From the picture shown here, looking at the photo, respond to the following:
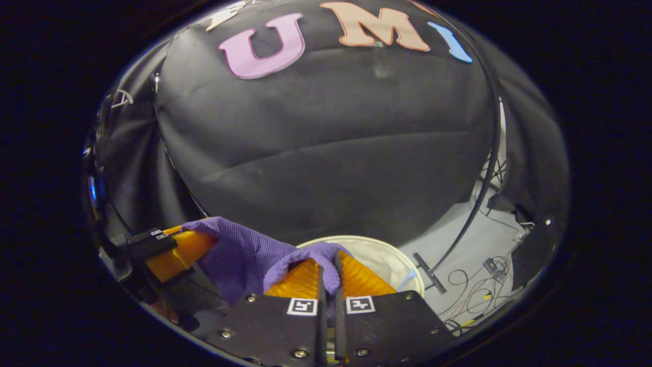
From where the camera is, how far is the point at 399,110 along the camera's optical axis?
0.407m

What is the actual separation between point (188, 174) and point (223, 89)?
35.4 centimetres

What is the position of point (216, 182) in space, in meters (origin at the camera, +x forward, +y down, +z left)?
(0.493, -0.022, 0.400)

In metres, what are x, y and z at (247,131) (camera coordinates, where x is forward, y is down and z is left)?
(0.427, -0.194, 0.242)

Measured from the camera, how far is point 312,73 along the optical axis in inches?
13.71

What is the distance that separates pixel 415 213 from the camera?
0.630 m

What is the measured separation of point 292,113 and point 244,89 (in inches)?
7.28

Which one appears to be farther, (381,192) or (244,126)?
(381,192)

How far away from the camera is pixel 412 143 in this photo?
1.515 ft

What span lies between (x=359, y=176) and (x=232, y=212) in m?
0.498

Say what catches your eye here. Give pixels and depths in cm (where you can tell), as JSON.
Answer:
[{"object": "round white fabric laundry hamper", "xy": [379, 257]}, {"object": "light floor", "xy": [435, 236], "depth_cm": 89.2}]

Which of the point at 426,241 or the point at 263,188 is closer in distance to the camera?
the point at 263,188

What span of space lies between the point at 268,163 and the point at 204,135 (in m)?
0.278

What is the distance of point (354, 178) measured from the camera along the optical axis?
52.4cm

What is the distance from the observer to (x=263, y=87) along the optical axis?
0.361 meters

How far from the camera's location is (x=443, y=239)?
0.853 m

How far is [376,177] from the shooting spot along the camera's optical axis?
52.6 centimetres
